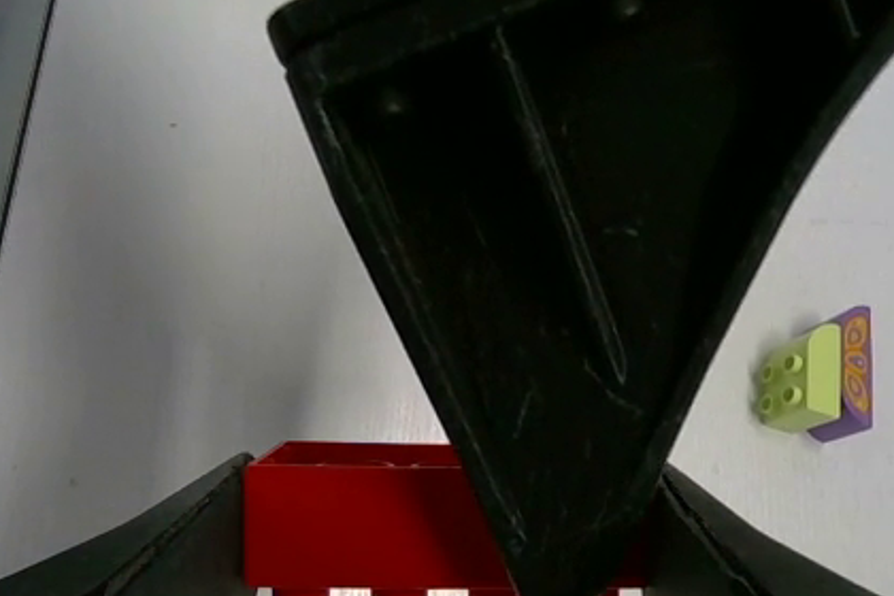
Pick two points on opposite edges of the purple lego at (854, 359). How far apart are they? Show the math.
Physical size ≈ 6.6 cm
Edges: (838, 438), (866, 307)
Size in pixels = √((866 - 838)² + (438 - 307)²) = 134 px
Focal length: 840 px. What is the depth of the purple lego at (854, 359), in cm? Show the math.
Depth = focal length · physical size / size in pixels = 840 · 6.6 / 134 = 41.4 cm
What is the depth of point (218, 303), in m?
0.327
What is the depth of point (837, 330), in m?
0.397
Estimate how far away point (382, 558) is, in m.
0.129
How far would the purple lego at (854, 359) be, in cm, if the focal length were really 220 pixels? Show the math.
Depth = focal length · physical size / size in pixels = 220 · 6.6 / 134 = 10.8 cm
